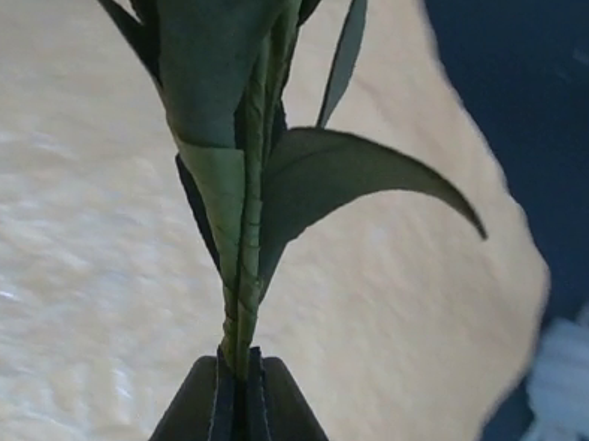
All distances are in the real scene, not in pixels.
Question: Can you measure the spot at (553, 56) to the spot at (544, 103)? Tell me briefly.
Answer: Roughly 34 millimeters in a straight line.

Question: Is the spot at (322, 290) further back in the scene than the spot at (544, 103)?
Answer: no

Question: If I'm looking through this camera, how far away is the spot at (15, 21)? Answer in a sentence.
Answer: It's 163 millimeters away.

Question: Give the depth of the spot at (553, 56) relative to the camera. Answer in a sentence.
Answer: I'd say 426 millimeters.

